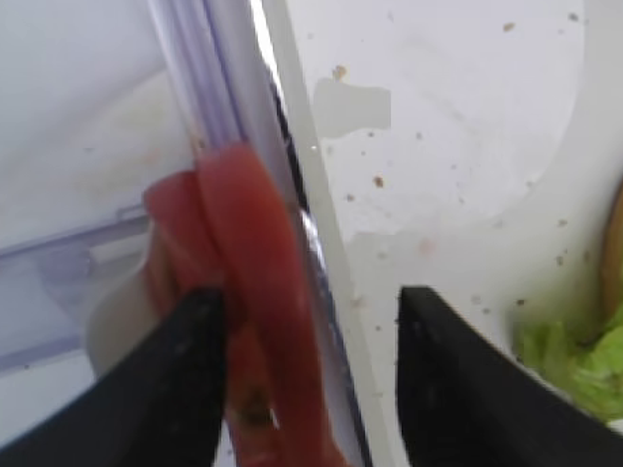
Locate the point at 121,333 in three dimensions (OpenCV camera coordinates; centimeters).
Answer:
(-3.6, 1.9, 12.8)

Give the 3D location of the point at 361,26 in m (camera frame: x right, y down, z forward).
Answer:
(0.013, -0.053, 0.167)

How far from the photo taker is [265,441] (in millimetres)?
136

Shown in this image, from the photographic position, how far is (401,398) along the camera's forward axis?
119mm

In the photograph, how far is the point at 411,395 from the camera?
0.11m

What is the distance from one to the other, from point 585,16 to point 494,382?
12.8cm

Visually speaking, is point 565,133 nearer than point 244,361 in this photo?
No

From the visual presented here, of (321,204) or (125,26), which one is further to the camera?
(321,204)

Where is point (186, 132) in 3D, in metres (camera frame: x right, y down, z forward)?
(-0.033, -0.027, 0.173)

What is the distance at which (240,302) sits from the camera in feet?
0.40

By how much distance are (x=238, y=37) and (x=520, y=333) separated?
4.83 inches

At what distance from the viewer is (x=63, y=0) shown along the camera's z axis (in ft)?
0.51

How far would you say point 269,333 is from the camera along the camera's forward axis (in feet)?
0.40

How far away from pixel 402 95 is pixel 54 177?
9.4 centimetres

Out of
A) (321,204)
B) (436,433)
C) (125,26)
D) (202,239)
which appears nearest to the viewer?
(436,433)

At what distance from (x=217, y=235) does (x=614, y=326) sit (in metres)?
0.11

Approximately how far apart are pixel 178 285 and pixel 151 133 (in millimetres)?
59

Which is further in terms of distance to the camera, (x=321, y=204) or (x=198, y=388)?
(x=321, y=204)

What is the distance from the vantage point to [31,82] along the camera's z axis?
0.16 meters

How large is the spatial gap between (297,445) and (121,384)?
55 mm

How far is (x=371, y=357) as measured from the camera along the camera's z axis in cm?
20.5

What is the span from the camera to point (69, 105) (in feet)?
0.54

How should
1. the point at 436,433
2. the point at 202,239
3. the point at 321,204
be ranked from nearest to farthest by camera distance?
the point at 436,433 → the point at 202,239 → the point at 321,204
